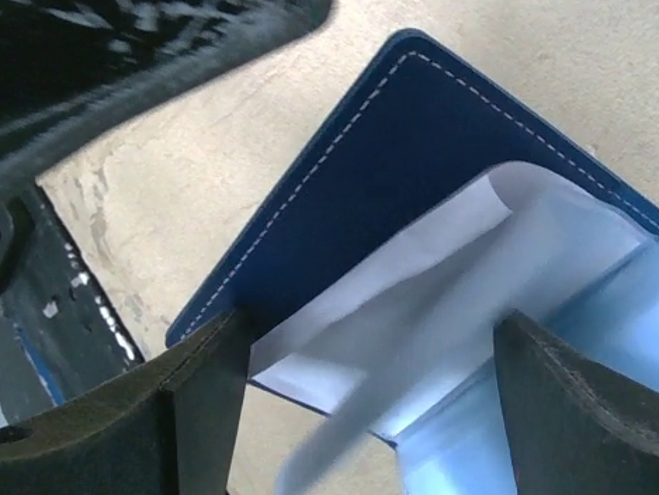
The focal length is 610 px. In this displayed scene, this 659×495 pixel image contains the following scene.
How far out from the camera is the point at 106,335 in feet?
0.893

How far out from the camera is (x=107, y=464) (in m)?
0.073

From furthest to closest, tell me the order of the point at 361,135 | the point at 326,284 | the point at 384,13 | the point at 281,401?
the point at 281,401
the point at 384,13
the point at 326,284
the point at 361,135

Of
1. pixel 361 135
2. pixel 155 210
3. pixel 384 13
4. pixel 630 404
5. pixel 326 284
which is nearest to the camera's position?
pixel 630 404

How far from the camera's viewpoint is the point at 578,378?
94 millimetres

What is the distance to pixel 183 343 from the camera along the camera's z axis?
0.390 feet

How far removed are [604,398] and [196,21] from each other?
74mm

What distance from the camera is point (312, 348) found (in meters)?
0.150

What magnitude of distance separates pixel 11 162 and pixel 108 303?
0.718ft

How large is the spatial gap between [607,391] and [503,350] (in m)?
0.046

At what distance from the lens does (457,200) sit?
0.402 feet

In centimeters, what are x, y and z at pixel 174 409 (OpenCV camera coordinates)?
(-2.4, 2.5, 9.5)

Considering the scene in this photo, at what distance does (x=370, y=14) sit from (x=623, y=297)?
4.13 inches

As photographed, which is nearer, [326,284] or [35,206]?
[326,284]

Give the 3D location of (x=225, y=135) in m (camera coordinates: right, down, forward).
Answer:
(-0.036, -0.039, 0.218)

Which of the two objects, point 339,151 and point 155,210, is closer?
point 339,151

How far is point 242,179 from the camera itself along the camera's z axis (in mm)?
215

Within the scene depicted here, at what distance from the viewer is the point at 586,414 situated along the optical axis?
8.2cm

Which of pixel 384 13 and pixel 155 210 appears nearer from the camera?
pixel 384 13

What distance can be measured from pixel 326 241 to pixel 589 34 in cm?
7.9

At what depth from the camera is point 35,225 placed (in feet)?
0.973

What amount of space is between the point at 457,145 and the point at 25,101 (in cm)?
7.6

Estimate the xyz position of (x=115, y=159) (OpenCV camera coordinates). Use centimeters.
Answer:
(-8.7, -3.6, 25.8)
